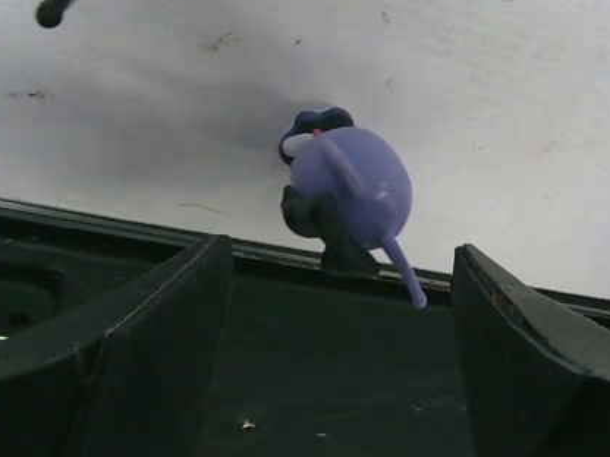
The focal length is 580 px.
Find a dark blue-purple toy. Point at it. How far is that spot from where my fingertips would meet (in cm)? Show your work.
Where the fingertips would meet: at (338, 248), depth ≈ 14.9 cm
Dark blue-purple toy: at (349, 197), depth ≈ 14.8 cm
Forward = object depth - fingertip depth = 14.8 - 14.9 = -0.1 cm
Right of the fingertips ≈ 0.3 cm
Down from the fingertips ≈ -1.3 cm
Distance = √(forward² + right² + down²) = √((-0.1)² + 0.3² + (-1.3)²) = 1.3 cm
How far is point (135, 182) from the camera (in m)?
0.184
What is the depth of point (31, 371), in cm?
6.2
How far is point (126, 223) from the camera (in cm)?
19.1
